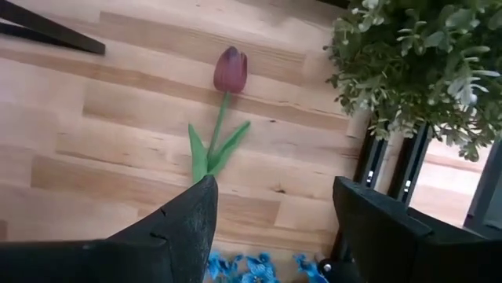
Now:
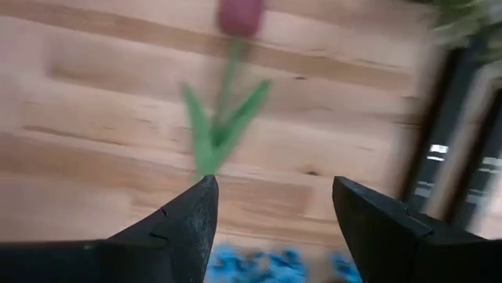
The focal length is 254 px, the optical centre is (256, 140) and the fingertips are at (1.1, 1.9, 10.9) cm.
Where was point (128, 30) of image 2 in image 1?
[148, 83]
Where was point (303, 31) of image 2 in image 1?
[274, 88]
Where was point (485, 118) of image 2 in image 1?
[402, 152]
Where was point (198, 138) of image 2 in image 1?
[195, 163]
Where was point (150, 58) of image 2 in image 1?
[162, 104]
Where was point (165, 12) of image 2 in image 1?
[176, 72]
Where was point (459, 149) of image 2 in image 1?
[386, 174]
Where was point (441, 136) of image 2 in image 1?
[371, 164]
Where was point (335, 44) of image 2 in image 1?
[296, 98]
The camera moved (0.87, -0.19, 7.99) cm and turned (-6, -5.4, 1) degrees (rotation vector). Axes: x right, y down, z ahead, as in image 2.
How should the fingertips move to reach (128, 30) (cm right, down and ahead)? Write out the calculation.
Match in image 1: (148, 83)
Lens distortion: small
Corrected for the turn = (148, 83) rotated by (6, 5.4, -1) degrees = (171, 59)
Parallax in x = 171 - 128 = 43 px
Pixels from centre = 171 - 256 = -85 px
Depth = (focal length × move right - pixels from centre × move ahead) / parallax = (254 × 0.87 - (-85) × 7.99) / 43 = (220.98 - (-679.15)) / 43 = 900.13 / 43 = 20.9 cm
Right of the camera ≈ -10.7 cm
Down from the camera ≈ -9.2 cm
Offset = (right, down, depth) - fingertips = (-10.7, -9.2, 20.9) - (1.1, 1.9, 10.9) = (-11.8, -11.1, 10.0) cm
If I closed now, would that point be between the fingertips? no
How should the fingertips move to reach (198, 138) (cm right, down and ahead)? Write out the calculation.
Match in image 1: (195, 163)
Lens distortion: small
Corrected for the turn = (195, 163) rotated by (6, 5.4, -1) degrees = (220, 137)
Parallax in x = 220 - 198 = 22 px
Pixels from centre = 220 - 256 = -36 px
Depth = (focal length × move right - pixels from centre × move ahead) / parallax = (254 × 0.87 - (-36) × 7.99) / 22 = (220.98 - (-287.64)) / 22 = 508.62 / 22 = 23.1 cm
Right of the camera = (x - centre x) × depth / focal length = (198 - 256) × 23.1 / 254 = -5.3 cm
Down from the camera = (y - centre y) × depth / focal length = (138 - 140) × 23.1 / 254 = -0.2 cm
Offset = (right, down, depth) - fingertips = (-5.3, -0.2, 23.1) - (1.1, 1.9, 10.9) = (-6.4, -2.1, 12.2) cm
If I closed now, would that point be between the fingertips? no
